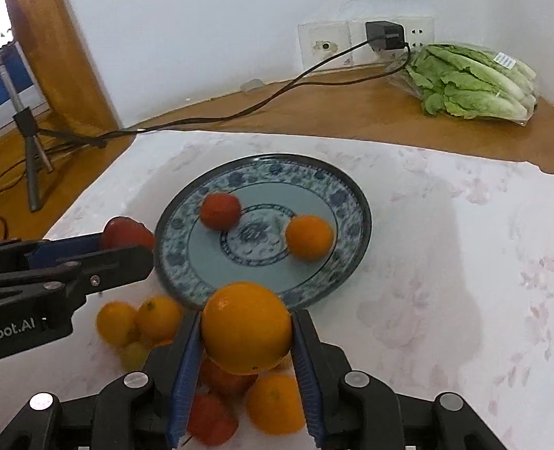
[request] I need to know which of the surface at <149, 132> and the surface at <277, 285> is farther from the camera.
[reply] the surface at <149, 132>
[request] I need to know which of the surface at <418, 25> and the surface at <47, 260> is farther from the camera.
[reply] the surface at <418, 25>
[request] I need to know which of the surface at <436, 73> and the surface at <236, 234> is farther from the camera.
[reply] the surface at <436, 73>
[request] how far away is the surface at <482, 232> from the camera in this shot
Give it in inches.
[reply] approx. 9.0 in
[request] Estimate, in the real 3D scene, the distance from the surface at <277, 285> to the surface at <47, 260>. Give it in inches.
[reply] approx. 5.9 in
